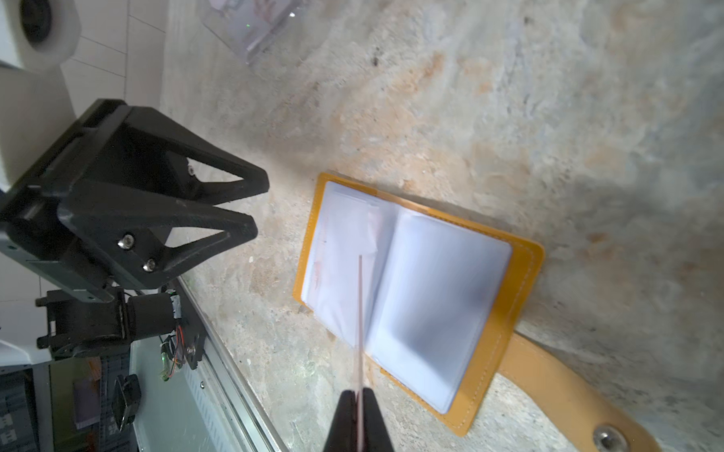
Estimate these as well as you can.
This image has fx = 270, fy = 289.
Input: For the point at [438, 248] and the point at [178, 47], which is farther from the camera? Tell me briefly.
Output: Farther: the point at [178, 47]
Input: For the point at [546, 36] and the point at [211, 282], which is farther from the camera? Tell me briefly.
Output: Farther: the point at [211, 282]
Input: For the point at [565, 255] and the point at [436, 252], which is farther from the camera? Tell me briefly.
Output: Farther: the point at [436, 252]
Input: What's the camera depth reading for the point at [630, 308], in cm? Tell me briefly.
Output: The point at [630, 308] sits about 10.8 centimeters away.
